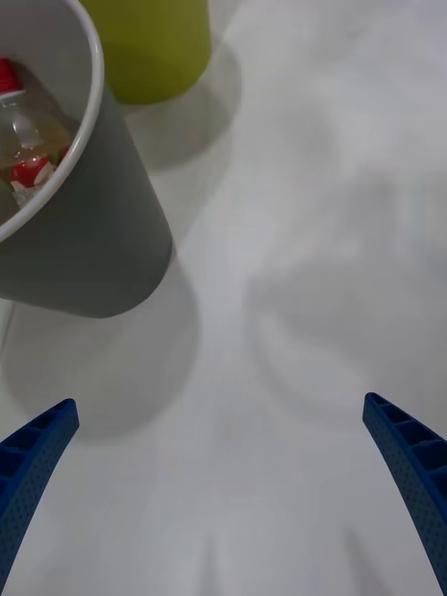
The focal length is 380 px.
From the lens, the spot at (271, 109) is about 43.9 cm away.
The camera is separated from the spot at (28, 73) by 28.6 cm.
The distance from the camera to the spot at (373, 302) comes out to 37.2 cm.
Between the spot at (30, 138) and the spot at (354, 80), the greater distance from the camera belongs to the spot at (354, 80).
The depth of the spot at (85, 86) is 26.4 cm.
